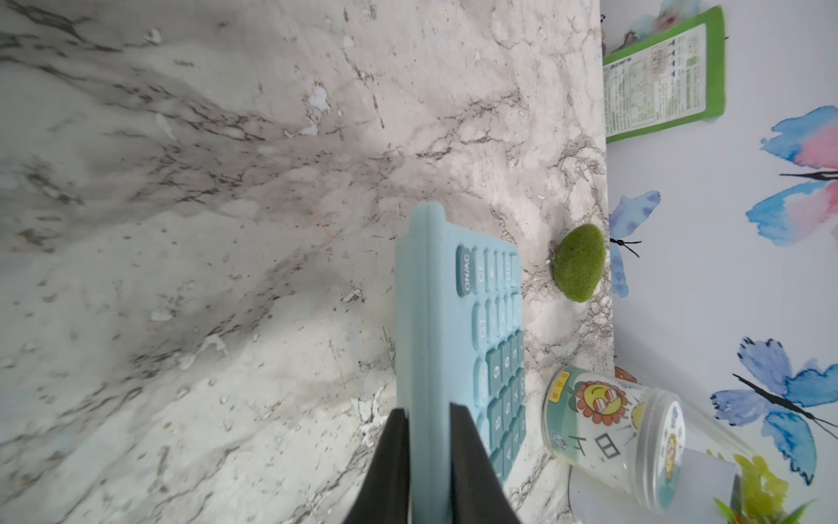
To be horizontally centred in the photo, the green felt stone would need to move left.
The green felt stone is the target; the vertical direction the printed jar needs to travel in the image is up.
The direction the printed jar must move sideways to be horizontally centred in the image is left.
